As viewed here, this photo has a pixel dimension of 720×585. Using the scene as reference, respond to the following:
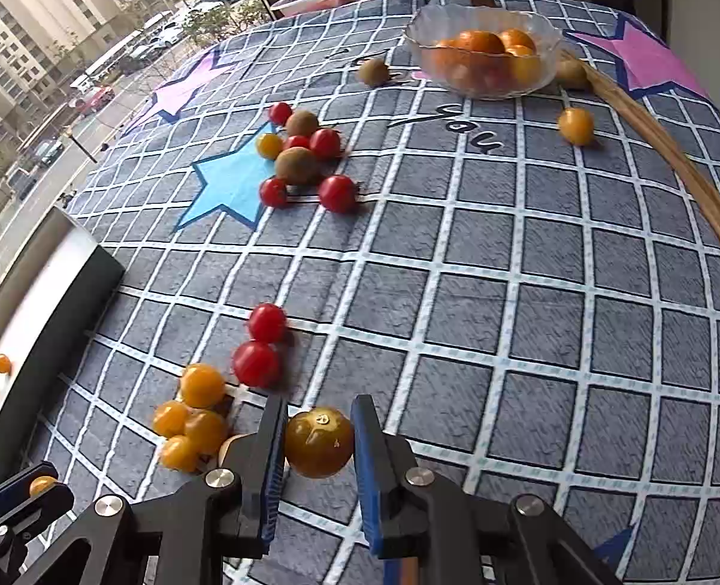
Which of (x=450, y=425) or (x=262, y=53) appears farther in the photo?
(x=262, y=53)

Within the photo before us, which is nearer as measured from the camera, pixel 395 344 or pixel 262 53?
pixel 395 344

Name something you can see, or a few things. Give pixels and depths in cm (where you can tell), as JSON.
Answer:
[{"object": "darker orange tomato", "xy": [318, 441], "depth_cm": 9.9}, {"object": "wooden strip", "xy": [686, 176]}, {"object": "lone yellow tomato", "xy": [576, 125], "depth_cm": 18.6}]

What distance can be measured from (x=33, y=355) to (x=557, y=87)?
0.467 meters

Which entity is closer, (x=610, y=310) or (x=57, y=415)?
(x=610, y=310)

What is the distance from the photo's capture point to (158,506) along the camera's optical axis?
6.2 centimetres

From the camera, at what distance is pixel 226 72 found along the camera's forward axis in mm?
428

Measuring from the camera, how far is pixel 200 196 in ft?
0.903

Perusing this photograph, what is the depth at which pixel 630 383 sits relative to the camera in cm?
12.7

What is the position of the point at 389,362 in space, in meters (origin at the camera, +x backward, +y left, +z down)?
(-0.164, -0.014, 0.031)

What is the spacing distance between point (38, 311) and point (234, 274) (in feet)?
0.879

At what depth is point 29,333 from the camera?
264mm

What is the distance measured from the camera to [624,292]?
14.7cm

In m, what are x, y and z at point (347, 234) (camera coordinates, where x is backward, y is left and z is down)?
(-0.208, 0.007, -0.033)

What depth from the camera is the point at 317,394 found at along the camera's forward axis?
163mm

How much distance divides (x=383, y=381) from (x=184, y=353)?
12.1 cm

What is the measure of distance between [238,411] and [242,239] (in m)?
0.114

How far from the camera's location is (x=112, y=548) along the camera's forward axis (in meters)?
0.043
